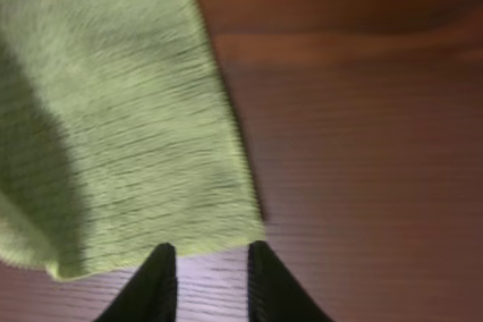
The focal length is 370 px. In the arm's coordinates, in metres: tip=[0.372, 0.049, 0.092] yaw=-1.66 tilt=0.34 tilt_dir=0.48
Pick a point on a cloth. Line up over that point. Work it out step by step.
Cloth: at (43, 126)
Spot straight below the gripper: (245, 173)
Offset right in the picture ≈ -0.118 m
Offset up in the picture ≈ 0.023 m
Picture right, in the arm's axes = (cos(yaw), sin(yaw)) = (cos(-1.66), sin(-1.66)) = (-0.089, -0.996)
Picture up, in the arm's axes = (-sin(yaw), cos(yaw)) = (0.996, -0.089)
Move = offset right * picture right + offset up * picture up = -0.118 * (-0.089, -0.996) + 0.023 * (0.996, -0.089) = (0.033, 0.115) m
Goal = tip + move = (0.372, 0.049) + (0.033, 0.115) = (0.405, 0.164) m
Length of the move = sqrt(0.033^2 + 0.115^2) = 0.120 m
Lined up already (within 0.02 m)? 0.120 >= 0.02, so no
